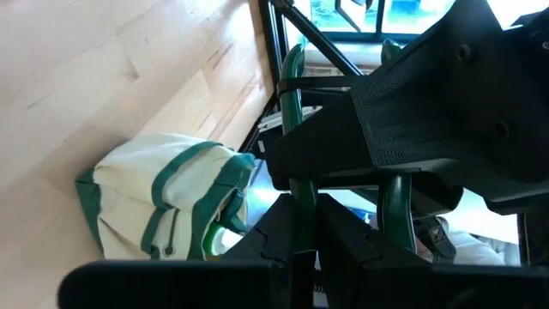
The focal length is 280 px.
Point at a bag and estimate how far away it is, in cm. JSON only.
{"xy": [165, 187], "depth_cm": 21.6}
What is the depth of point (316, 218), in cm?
9.3
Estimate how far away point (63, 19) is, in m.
0.22
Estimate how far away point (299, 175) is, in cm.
10.4
